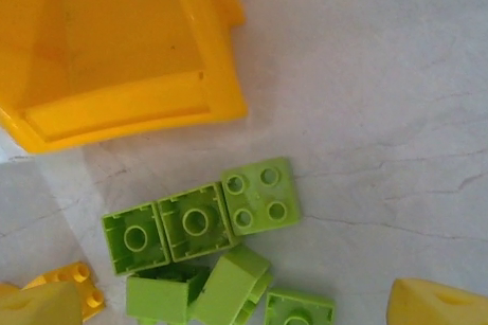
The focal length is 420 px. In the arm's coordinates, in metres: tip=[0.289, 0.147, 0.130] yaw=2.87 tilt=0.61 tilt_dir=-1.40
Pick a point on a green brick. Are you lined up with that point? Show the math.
Green brick: pixel (241, 278)
Spot straight below the gripper: (301, 234)
Error right in the picture: about -0.022 m
Error up in the picture: about -0.015 m
Picture right, in the arm's axes = (cos(yaw), sin(yaw)) = (cos(2.87), sin(2.87)) = (-0.963, 0.268)
Picture up, in the arm's axes = (-sin(yaw), cos(yaw)) = (-0.268, -0.963)
Move = error right * picture right + error up * picture up = -0.022 * (-0.963, 0.268) + (-0.015) * (-0.268, -0.963) = (0.025, 0.009) m
Goal = tip + move = (0.289, 0.147) + (0.025, 0.009) = (0.314, 0.156) m
Distance to move = sqrt(0.025^2 + 0.009^2) = 0.027 m
Lined up (within 0.02 m)? 0.027 >= 0.02, so no
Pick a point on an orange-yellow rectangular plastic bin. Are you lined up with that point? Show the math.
Orange-yellow rectangular plastic bin: pixel (76, 54)
Spot straight below the gripper: (301, 234)
Error right in the picture: about -0.125 m
Error up in the picture: about 0.102 m
Picture right, in the arm's axes = (cos(yaw), sin(yaw)) = (cos(2.87), sin(2.87)) = (-0.963, 0.268)
Picture up, in the arm's axes = (-sin(yaw), cos(yaw)) = (-0.268, -0.963)
Move = error right * picture right + error up * picture up = -0.125 * (-0.963, 0.268) + 0.102 * (-0.268, -0.963) = (0.093, -0.132) m
Goal = tip + move = (0.289, 0.147) + (0.093, -0.132) = (0.382, 0.015) m
Distance to move = sqrt(0.093^2 + (-0.132)^2) = 0.161 m
Lined up (within 0.02 m)? 0.161 >= 0.02, so no
